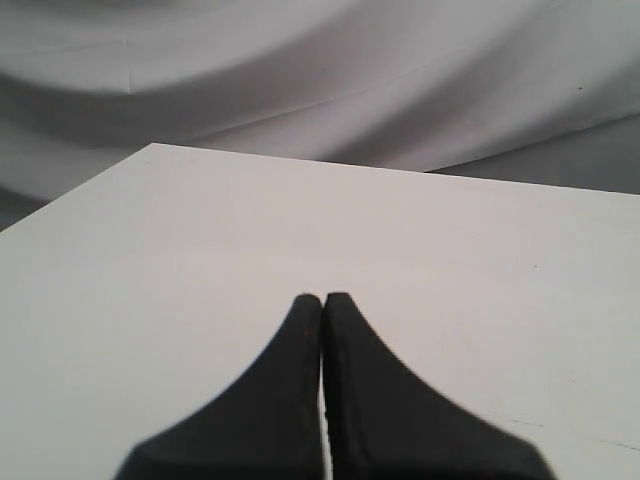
Tell me whether pixel [568, 148] is closer to the camera than pixel [586, 280].
(A) Yes
(B) No
=> (B)
Pixel [82, 337] is it farther from camera than pixel [132, 197]?
(A) Yes
(B) No
=> (B)
For this image, determine the depth of pixel [22, 292].
(A) 449mm
(B) 124mm
(C) 236mm
=> (A)
